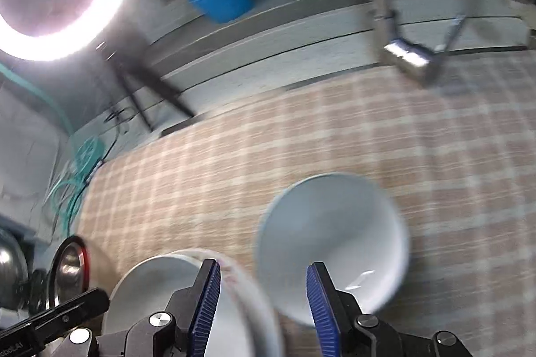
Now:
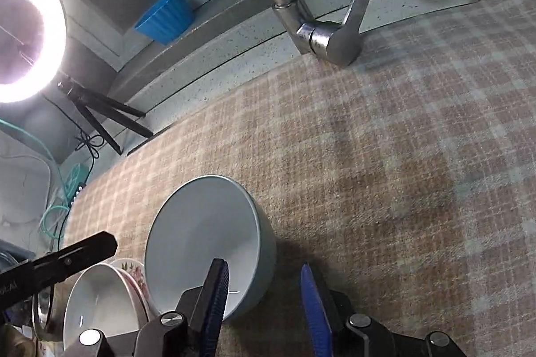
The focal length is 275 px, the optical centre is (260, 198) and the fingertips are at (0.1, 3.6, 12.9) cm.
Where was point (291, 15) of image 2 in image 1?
[388, 29]
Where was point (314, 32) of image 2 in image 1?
[410, 52]
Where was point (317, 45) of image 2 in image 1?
[408, 63]
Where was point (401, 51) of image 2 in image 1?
[471, 83]
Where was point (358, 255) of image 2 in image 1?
[449, 255]
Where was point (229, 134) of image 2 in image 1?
[314, 130]
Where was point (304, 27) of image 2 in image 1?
[398, 44]
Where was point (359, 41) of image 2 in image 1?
[437, 66]
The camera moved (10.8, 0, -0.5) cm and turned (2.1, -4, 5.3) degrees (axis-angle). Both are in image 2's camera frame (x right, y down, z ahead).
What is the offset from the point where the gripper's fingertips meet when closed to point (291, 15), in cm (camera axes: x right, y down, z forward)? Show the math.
In image 1: (388, 29)
Lens distortion: too large to triangulate
Depth by eye ≈ 24.1 cm
Right of the camera ≈ 3.2 cm
Down from the camera ≈ -19.4 cm
Offset = (right, down, depth) − fingertips = (3.2, -19.4, 24.1) − (0.1, 3.6, 12.9) = (3.1, -23.0, 11.2) cm
Would the fingertips close on that exact spot? no
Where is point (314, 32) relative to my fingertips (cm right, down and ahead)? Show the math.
In image 1: (410, 52)
Lens distortion: too large to triangulate
Depth by eye ≈ 23.5 cm
Right of the camera ≈ 5.4 cm
Down from the camera ≈ -16.7 cm
Offset = (right, down, depth) − fingertips = (5.4, -16.7, 23.5) − (0.1, 3.6, 12.9) = (5.3, -20.3, 10.6) cm
Would the fingertips close on that exact spot? no
